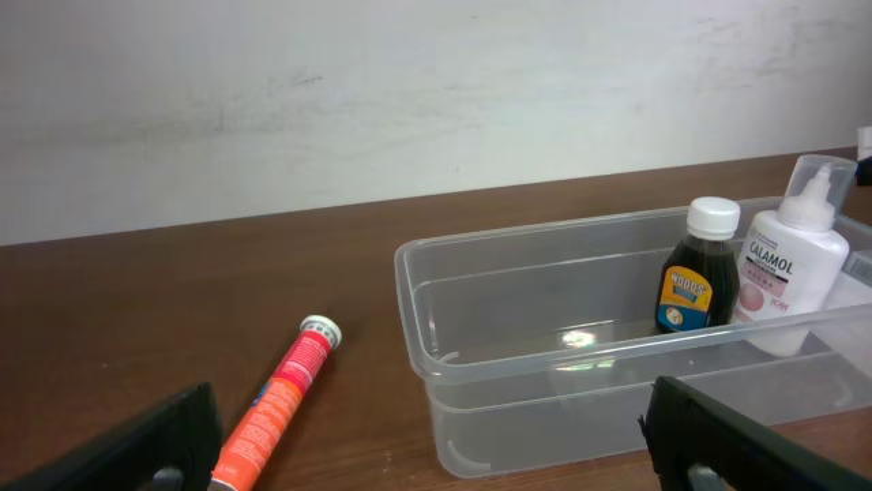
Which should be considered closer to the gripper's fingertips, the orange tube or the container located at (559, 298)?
orange tube
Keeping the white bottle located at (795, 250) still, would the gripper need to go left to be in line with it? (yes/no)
no
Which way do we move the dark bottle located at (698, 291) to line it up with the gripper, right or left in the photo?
left
